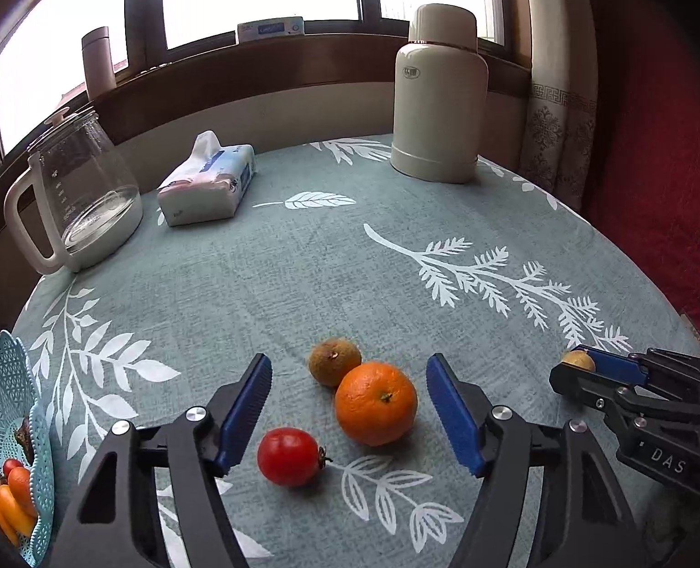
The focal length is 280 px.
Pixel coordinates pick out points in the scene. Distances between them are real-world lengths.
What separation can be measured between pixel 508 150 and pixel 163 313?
3.250ft

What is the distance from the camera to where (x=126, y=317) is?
0.588 ft

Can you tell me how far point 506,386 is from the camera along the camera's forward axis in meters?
0.140

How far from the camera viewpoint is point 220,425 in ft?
0.225

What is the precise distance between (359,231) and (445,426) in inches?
7.28

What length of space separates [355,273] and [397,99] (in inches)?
10.21

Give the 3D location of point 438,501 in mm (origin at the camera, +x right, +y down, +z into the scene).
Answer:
(42, 104, 98)

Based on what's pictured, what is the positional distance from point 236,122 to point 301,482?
549mm

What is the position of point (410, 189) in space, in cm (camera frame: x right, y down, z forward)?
(6.9, -10.8, 30.2)

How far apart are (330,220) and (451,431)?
0.212 metres

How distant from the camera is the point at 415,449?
120 mm

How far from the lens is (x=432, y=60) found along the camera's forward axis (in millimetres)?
234

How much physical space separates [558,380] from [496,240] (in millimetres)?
153

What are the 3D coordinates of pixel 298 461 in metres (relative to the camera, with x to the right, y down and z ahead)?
(-0.022, 0.075, 0.100)

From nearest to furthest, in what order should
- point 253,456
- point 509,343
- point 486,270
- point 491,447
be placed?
point 491,447
point 253,456
point 509,343
point 486,270

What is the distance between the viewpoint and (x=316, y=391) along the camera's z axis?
0.147 m

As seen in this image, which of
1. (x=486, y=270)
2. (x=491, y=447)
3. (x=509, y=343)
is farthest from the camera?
(x=486, y=270)

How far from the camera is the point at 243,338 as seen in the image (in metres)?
0.170

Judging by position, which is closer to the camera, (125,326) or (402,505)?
(402,505)

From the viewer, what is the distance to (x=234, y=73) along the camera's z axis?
0.368 metres

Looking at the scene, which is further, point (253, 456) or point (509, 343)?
point (509, 343)

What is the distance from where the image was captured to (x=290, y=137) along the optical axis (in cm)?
49.2
